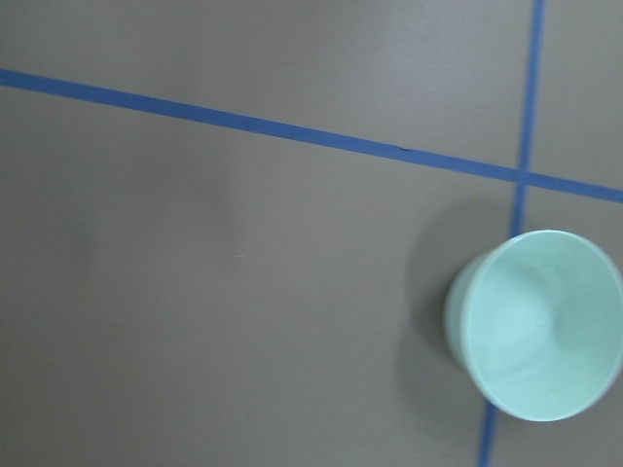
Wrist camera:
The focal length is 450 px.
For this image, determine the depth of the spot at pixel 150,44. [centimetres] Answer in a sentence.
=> From the lens, the spot at pixel 150,44 is about 29.7 cm away.
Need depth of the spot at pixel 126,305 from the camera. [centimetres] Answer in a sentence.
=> From the viewpoint of this photo, the spot at pixel 126,305 is 28.6 cm away.
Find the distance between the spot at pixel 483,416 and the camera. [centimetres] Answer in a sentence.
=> The depth of the spot at pixel 483,416 is 32.0 cm.
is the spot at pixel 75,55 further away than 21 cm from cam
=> Yes
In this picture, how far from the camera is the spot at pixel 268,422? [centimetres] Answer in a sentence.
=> The spot at pixel 268,422 lies at roughly 29.6 cm from the camera.
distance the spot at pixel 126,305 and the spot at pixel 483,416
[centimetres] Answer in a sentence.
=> The segment joining the spot at pixel 126,305 and the spot at pixel 483,416 has a length of 25.6 cm.
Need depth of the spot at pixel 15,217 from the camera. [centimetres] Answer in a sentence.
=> The depth of the spot at pixel 15,217 is 27.8 cm.
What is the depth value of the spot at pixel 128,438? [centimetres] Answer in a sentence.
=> The camera sees the spot at pixel 128,438 at a depth of 28.1 cm.
